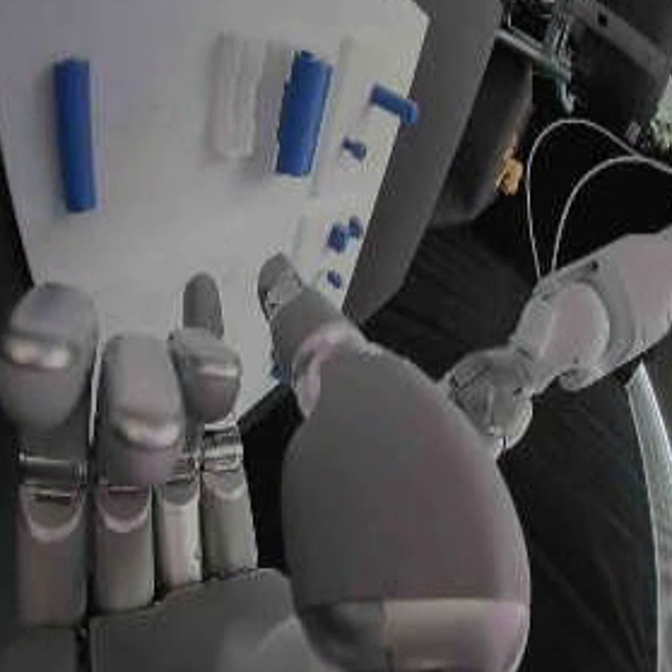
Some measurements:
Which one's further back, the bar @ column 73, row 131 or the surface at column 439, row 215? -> The surface at column 439, row 215.
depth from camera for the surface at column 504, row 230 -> Approx. 287.1 cm.
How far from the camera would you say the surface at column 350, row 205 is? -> Approx. 35.5 cm.
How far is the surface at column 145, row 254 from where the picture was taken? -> Approx. 16.1 cm.
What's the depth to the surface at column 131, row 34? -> Approx. 9.8 cm.
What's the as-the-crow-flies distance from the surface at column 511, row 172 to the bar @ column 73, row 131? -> Approx. 233.6 cm.
